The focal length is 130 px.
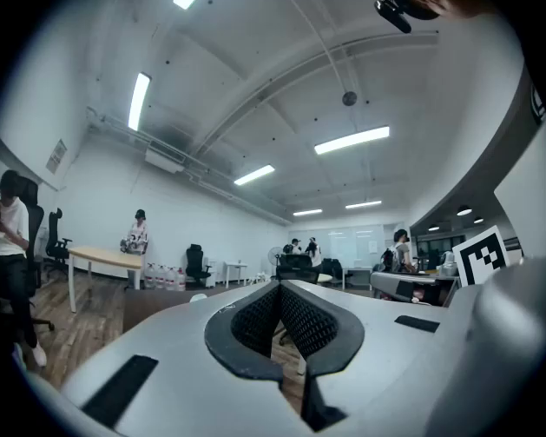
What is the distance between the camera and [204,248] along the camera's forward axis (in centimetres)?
369.9

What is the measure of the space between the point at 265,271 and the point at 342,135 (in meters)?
5.68

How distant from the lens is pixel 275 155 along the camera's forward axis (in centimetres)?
349.0

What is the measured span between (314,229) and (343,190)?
229.6cm

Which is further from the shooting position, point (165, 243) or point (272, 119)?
point (165, 243)

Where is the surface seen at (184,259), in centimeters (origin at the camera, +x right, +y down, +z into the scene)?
(-244.5, 113.0, 319.0)

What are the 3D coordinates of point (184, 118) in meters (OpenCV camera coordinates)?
(-1.888, -2.093, 2.079)

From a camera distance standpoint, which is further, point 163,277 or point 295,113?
point 163,277

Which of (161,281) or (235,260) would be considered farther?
(235,260)

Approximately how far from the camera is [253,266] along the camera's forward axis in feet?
16.86

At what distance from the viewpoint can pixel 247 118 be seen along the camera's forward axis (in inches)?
91.59

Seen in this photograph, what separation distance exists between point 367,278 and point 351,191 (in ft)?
11.02

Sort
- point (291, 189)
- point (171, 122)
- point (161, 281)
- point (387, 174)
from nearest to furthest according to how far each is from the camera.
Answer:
1. point (171, 122)
2. point (161, 281)
3. point (387, 174)
4. point (291, 189)

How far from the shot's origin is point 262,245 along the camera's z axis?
572.7 cm

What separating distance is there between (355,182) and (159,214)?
20.896 feet

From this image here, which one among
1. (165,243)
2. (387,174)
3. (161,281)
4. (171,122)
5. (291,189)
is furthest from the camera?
(291,189)

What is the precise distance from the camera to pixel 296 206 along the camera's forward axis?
22.382ft

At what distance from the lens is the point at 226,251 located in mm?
4292

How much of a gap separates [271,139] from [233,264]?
347.5 centimetres

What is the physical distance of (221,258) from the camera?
13.512 ft

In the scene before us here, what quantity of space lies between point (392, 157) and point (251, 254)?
5878 millimetres

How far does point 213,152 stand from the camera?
3.31 metres

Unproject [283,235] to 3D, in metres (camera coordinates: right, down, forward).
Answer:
(0.562, 0.894, 7.049)
